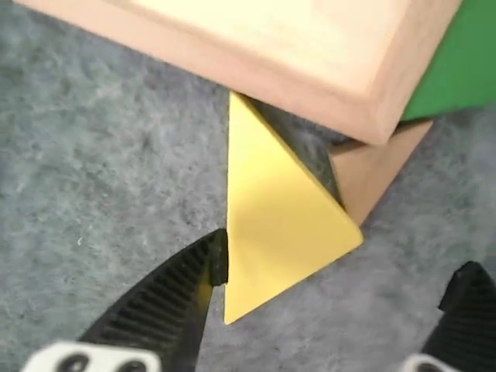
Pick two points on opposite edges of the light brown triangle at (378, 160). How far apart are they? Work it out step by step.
Physical size ≈ 1.9 cm
Endpoints: (352, 142), (396, 173)
Size in pixels = √((396 − 352)² + (173 − 142)²) = 54 px
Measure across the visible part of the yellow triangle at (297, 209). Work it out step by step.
Physical size ≈ 4.2 cm
Endpoints: (228, 208), (343, 210)
Size in pixels = √((343 − 228)² + (210 − 208)²) = 115 px
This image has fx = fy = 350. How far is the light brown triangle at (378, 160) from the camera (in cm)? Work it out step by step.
Depth = focal length × physical size ÷ size in pixels = 350 × 1.9 ÷ 54 = 12.3 cm
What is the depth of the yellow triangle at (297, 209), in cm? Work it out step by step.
Depth = focal length × physical size ÷ size in pixels = 350 × 4.2 ÷ 115 = 12.8 cm
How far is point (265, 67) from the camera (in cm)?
11.1
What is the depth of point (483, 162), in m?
0.130
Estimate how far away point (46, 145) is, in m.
0.130
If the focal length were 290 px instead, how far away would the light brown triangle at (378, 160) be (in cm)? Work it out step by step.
Depth = focal length × physical size ÷ size in pixels = 290 × 1.9 ÷ 54 = 10.2 cm
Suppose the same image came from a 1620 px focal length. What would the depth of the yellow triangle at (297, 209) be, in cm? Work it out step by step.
Depth = focal length × physical size ÷ size in pixels = 1620 × 4.2 ÷ 115 = 59.2 cm
